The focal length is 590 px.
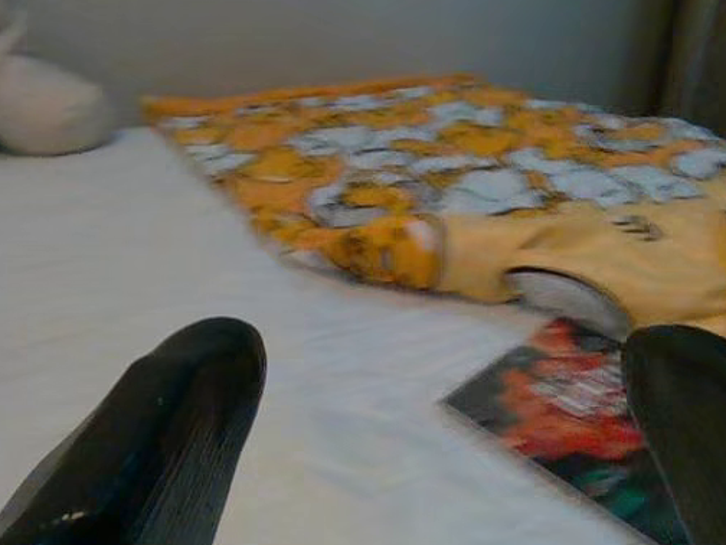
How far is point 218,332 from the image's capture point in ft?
0.31

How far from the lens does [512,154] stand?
87.5 centimetres

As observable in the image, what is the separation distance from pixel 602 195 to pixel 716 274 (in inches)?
10.65

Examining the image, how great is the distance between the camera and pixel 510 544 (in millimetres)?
304

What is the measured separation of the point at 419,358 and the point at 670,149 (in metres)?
0.65

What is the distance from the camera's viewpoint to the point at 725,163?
2.636 ft

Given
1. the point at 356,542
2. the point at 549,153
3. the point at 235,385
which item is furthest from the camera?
the point at 549,153

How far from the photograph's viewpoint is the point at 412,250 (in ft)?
1.70

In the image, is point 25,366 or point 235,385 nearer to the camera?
point 235,385

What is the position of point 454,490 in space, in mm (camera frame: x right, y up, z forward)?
(53, -127, 336)

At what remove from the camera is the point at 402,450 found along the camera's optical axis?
36.6cm

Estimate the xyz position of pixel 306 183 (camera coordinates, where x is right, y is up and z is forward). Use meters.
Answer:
(-0.074, 0.115, 0.789)

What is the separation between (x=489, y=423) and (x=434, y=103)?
3.059ft

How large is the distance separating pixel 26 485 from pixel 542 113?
1.14 metres

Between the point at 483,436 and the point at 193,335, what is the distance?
31.5 cm

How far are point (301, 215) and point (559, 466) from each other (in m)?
0.43

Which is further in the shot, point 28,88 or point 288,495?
point 28,88

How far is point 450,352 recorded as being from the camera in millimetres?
457

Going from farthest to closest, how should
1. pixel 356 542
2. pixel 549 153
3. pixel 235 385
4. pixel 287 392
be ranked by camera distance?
1. pixel 549 153
2. pixel 287 392
3. pixel 356 542
4. pixel 235 385

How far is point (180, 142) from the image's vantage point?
3.239 feet

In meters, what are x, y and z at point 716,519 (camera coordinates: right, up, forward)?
(0.047, -0.033, 0.075)

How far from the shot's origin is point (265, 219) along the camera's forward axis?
684 millimetres

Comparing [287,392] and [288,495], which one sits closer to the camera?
[288,495]
